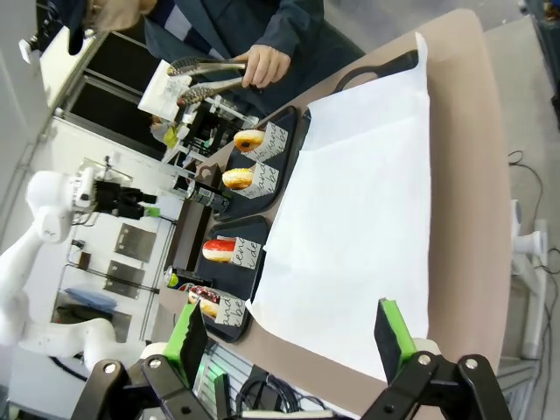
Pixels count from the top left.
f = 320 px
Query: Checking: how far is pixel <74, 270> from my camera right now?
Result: I'd say 354 cm.
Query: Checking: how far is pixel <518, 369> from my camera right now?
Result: I'd say 73 cm.
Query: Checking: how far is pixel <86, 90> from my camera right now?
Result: I'd say 353 cm.
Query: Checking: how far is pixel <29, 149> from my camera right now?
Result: I'd say 305 cm.
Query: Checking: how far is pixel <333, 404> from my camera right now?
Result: I'd say 34 cm.
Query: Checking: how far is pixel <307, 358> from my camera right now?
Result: I'd say 41 cm.
